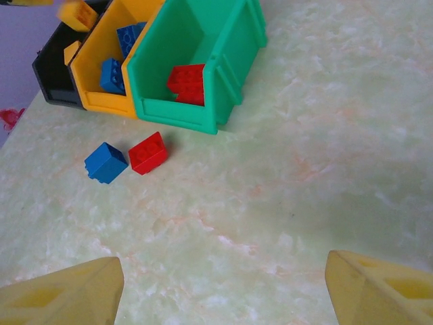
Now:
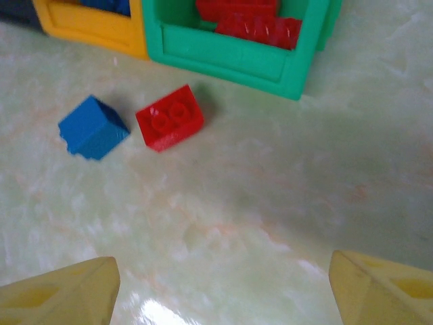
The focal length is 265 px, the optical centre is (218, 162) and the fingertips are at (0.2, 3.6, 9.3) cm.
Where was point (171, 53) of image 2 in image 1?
[149, 114]
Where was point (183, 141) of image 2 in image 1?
[158, 167]
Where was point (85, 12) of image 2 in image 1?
[105, 95]
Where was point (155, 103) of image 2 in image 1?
[139, 144]
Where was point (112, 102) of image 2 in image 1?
[120, 147]
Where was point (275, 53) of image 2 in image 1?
[197, 108]
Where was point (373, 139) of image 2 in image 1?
[266, 155]
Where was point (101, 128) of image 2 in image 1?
[108, 161]
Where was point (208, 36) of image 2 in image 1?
[166, 103]
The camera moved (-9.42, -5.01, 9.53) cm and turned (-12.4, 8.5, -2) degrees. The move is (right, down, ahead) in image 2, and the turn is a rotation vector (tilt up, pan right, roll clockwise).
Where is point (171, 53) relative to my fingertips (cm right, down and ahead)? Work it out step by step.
Match in image 1: (149, 114)
Lens distortion: small
With the camera's turn undone = (149, 114) rotated by (12.4, -8.5, 2) degrees = (101, 43)
Parallax in x = 101 − 171 = -70 px
Pixels from centre = 101 − 218 = -117 px
Depth = (focal length × move right − pixels from centre × move ahead) / parallax = (265 × (-9.42) − (-117) × 9.53) / (-70) = (-2496.3 − (-1115.01)) / (-70) = -1381.29 / (-70) = 19.7 cm
Right of the camera = (x − centre x) × depth / focal length = (171 − 218) × 19.7 / 265 = -3.5 cm
Down from the camera = (y − centre y) × depth / focal length = (53 − 162) × 19.7 / 265 = -8.1 cm
From the fingertips = (right, down, depth) − fingertips = (-3.5, -8.1, 19.7) − (0.2, 3.6, 9.3) = (-3.7, -11.7, 10.4) cm
Between the fingers? no
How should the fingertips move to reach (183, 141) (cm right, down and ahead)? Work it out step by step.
Match in image 1: (158, 167)
Lens distortion: small
With the camera's turn undone = (158, 167) rotated by (12.4, -8.5, 2) degrees = (114, 105)
Parallax in x = 114 − 183 = -69 px
Pixels from centre = 114 − 218 = -104 px
Depth = (focal length × move right − pixels from centre × move ahead) / parallax = (265 × (-9.42) − (-104) × 9.53) / (-69) = (-2496.3 − (-991.12)) / (-69) = -1505.18 / (-69) = 21.8 cm
Right of the camera = (x − centre x) × depth / focal length = (183 − 218) × 21.8 / 265 = -2.9 cm
Down from the camera = (y − centre y) × depth / focal length = (141 − 162) × 21.8 / 265 = -1.7 cm
From the fingertips = (right, down, depth) − fingertips = (-2.9, -1.7, 21.8) − (0.2, 3.6, 9.3) = (-3.1, -5.3, 12.5) cm
Between the fingers? no
